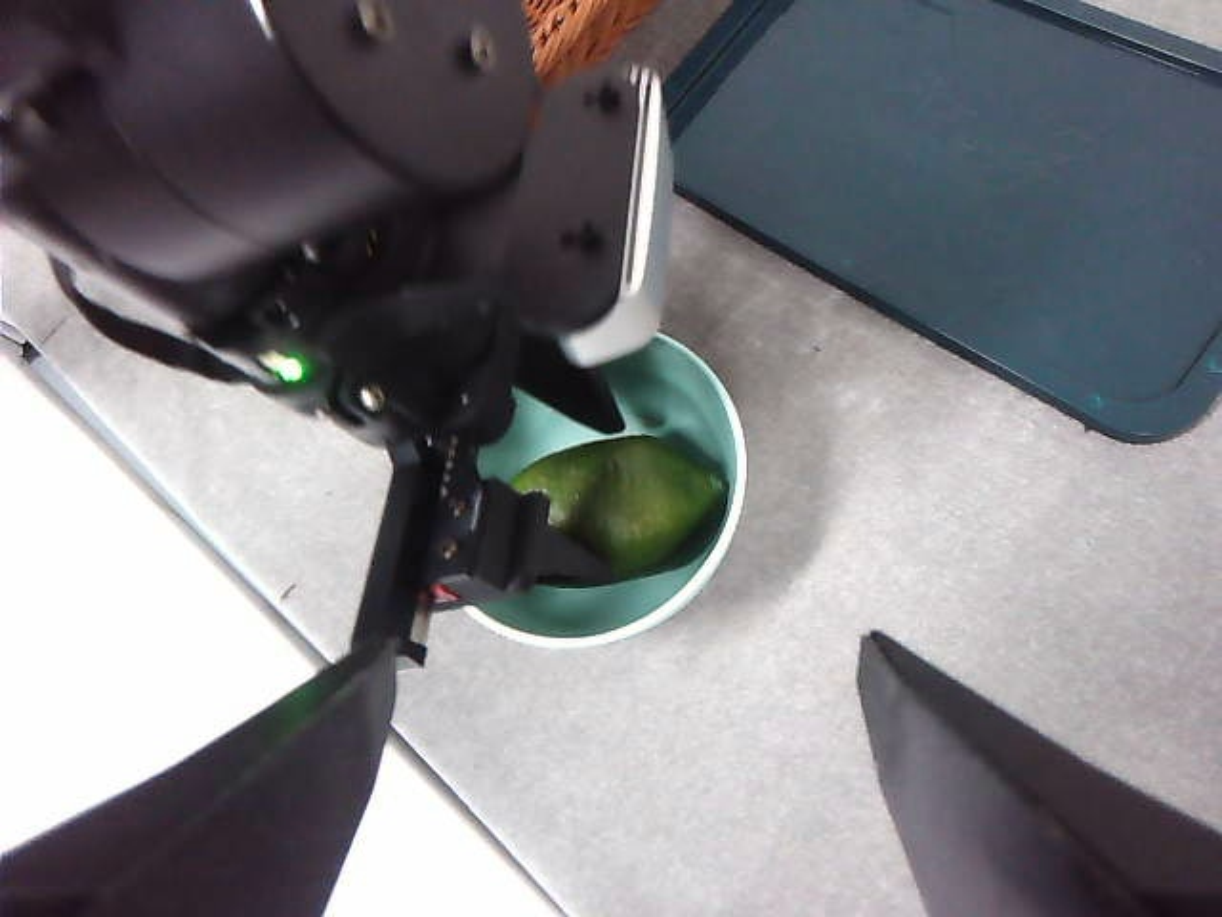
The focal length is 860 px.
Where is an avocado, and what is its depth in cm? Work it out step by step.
Pixel: (619, 501)
Edges: (581, 445), (684, 544)
Size in pixels = √((684 − 581)² + (544 − 445)²) = 143 px
Physical size ≈ 5.2 cm
Depth = focal length × physical size ÷ size in pixels = 860 × 5.2 ÷ 143 = 31.3 cm
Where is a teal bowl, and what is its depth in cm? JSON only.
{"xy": [722, 432], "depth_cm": 30.5}
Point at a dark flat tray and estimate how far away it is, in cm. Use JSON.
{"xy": [955, 190], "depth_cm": 36.0}
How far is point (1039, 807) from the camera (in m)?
0.078
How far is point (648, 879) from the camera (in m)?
0.303
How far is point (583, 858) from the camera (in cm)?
31.0
